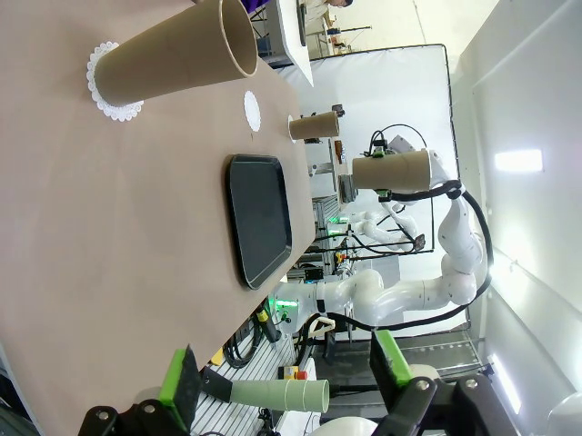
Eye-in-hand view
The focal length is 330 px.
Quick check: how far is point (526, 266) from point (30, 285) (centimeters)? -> 351.5 cm
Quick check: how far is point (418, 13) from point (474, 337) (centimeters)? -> 458.0 cm
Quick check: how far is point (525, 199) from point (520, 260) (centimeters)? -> 62.7 cm
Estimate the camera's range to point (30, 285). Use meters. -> 0.204 m
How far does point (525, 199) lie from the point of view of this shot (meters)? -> 2.576 m
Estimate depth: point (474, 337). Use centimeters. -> 403.8 cm
